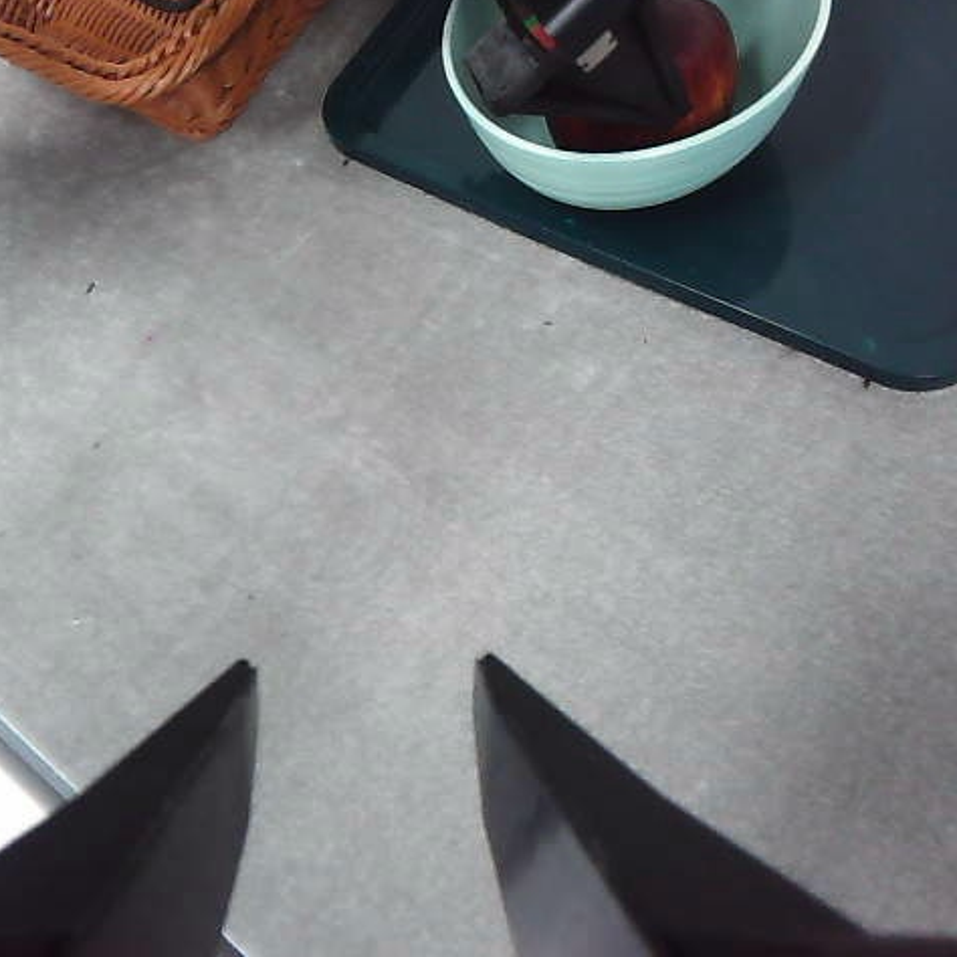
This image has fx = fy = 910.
If the image is split into two equal columns numbered 0 and 1 from the left, which holds the bowl at column 778, row 23, column 0 or column 1?
=> column 1
If I flick the dark tray at column 840, row 245 sideways toward whichever left-or-right border of the image is closest, does it go left or right?
=> right
Is the right half of the image free of the part of the dark tray at column 840, row 245?
=> no
Swinging the camera right or left would put the basket at column 190, row 67 farther from the centre of view. Which is it?
=> right
